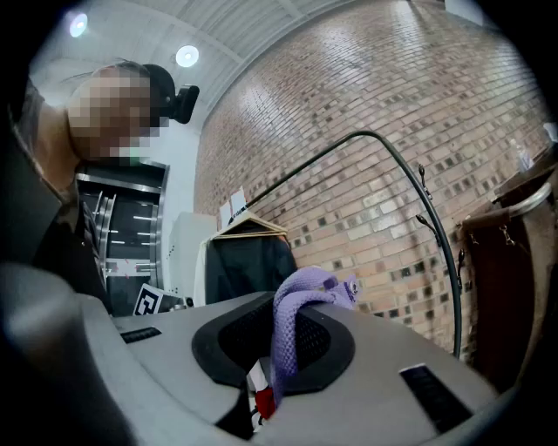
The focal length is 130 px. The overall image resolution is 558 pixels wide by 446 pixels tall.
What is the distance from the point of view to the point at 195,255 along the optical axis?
45.15 inches

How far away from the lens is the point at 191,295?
96.0 centimetres

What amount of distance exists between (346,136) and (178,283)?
169.5cm

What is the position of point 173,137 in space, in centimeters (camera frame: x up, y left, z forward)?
(199.7, 247.4, 224.8)

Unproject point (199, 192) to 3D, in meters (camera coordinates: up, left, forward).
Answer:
(0.516, 1.387, 2.053)

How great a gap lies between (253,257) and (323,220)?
0.427 meters

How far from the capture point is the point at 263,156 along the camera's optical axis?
1.081m

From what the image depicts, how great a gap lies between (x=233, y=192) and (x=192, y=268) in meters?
0.862

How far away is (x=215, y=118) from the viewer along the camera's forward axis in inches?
90.68

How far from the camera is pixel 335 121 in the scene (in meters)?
0.697

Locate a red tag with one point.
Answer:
(264, 402)

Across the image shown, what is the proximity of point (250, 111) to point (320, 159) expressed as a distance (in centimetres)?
135.3

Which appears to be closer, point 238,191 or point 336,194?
point 336,194

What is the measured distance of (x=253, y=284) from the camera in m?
0.598

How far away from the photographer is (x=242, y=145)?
4.382 ft

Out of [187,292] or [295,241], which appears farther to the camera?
[187,292]

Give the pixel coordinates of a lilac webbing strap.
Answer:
(283,335)

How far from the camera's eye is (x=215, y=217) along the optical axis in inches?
58.74

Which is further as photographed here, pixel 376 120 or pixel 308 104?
pixel 308 104
